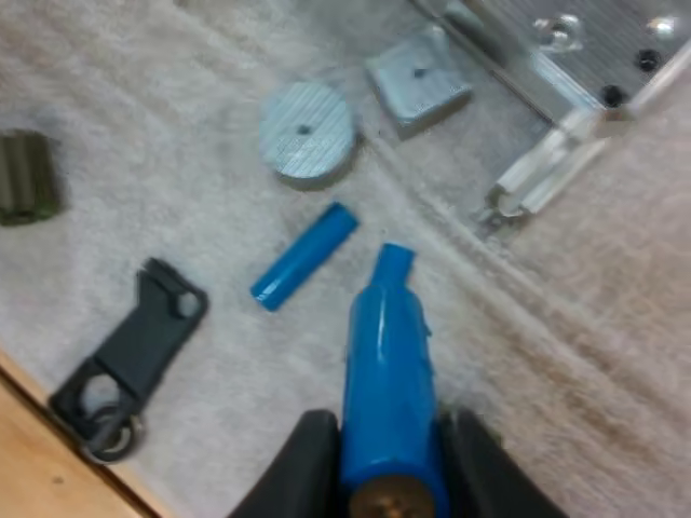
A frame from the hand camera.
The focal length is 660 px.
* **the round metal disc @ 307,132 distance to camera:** 327 mm
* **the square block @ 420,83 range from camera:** 325 mm
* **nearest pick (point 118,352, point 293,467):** Point 293,467
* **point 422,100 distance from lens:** 324 mm
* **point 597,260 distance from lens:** 339 mm
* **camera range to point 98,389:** 346 mm
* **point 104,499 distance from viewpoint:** 341 mm
